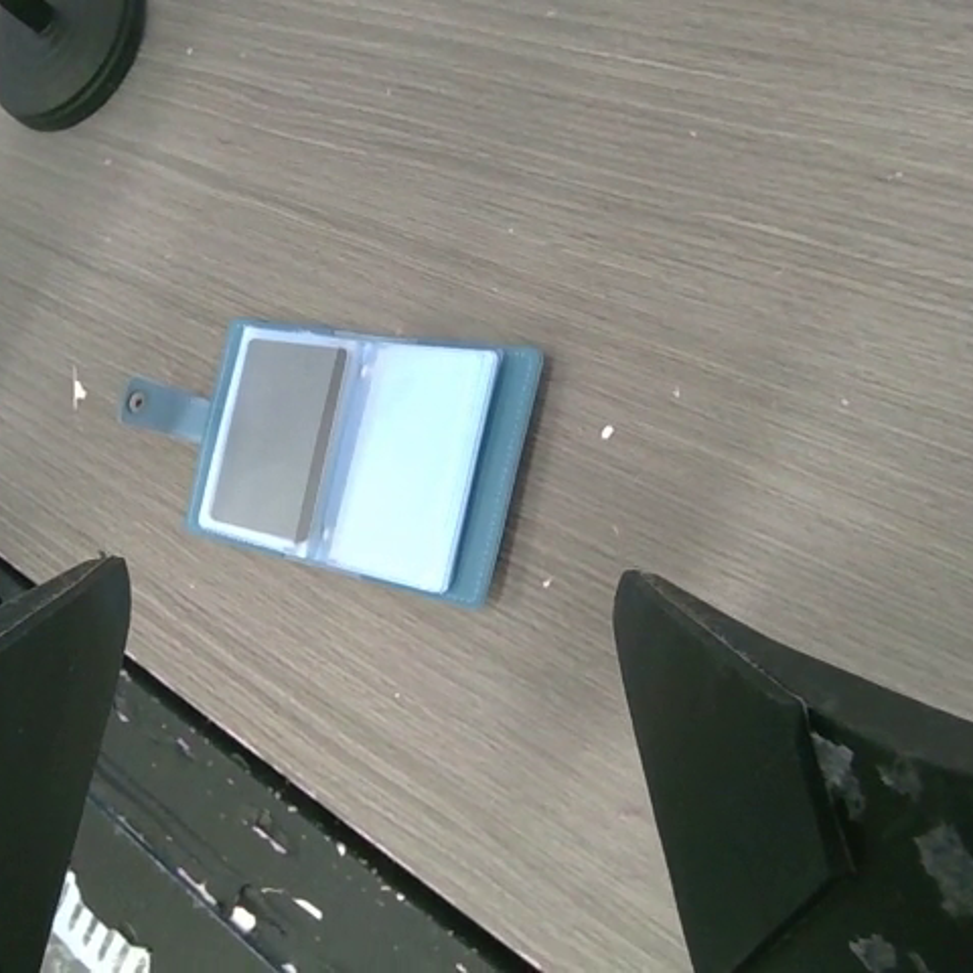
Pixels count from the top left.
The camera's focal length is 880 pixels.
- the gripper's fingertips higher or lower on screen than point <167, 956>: higher
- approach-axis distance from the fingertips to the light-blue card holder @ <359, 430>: 17 centimeters
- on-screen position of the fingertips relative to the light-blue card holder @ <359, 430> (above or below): below
